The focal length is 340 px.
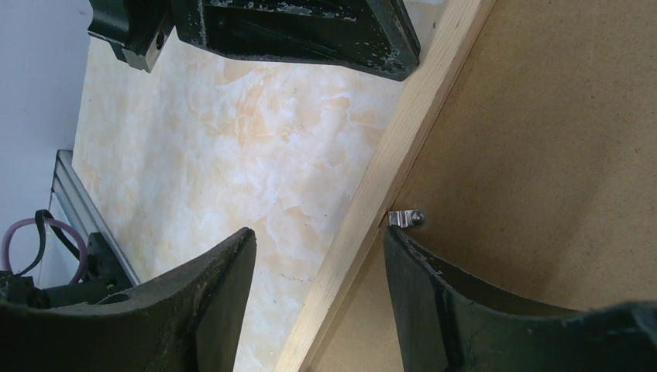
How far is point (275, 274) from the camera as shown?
21.5cm

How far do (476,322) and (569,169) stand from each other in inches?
3.12

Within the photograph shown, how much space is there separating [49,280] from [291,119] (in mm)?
546

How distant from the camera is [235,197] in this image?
242 millimetres

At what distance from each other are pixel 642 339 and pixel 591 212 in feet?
0.299

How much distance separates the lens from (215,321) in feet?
0.313

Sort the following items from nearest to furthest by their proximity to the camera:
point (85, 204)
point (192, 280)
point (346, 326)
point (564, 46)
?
point (192, 280), point (564, 46), point (346, 326), point (85, 204)

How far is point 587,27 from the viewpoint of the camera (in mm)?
108

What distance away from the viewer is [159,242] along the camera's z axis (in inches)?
12.48

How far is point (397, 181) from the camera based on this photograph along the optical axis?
0.473ft

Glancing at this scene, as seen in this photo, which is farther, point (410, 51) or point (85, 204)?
point (85, 204)

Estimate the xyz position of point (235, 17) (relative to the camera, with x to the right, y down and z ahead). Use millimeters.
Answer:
(-32, -58, 113)

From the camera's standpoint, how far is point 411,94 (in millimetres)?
135

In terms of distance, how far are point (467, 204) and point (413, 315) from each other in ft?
0.170

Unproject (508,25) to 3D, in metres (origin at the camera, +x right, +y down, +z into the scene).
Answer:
(0.066, -0.060, 0.122)

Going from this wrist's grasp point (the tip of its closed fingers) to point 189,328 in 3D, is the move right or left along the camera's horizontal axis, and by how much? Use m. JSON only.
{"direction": "left", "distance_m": 0.029}

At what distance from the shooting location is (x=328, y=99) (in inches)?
7.41

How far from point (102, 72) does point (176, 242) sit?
0.263 meters

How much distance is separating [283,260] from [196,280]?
0.125 m

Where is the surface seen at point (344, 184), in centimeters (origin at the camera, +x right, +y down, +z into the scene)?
(0.8, -0.2, 18.1)

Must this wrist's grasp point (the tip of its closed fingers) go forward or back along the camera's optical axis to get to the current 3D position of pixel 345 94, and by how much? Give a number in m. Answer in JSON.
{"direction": "forward", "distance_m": 0.032}

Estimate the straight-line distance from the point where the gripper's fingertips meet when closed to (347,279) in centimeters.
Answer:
2.8

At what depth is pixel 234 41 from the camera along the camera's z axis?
118 mm

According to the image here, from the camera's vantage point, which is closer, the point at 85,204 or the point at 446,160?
the point at 446,160

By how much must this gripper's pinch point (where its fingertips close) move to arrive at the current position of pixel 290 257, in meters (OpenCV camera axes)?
(-0.020, 0.022, 0.058)

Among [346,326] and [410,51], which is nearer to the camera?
[410,51]

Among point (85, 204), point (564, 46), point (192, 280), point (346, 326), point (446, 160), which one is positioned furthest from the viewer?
point (85, 204)
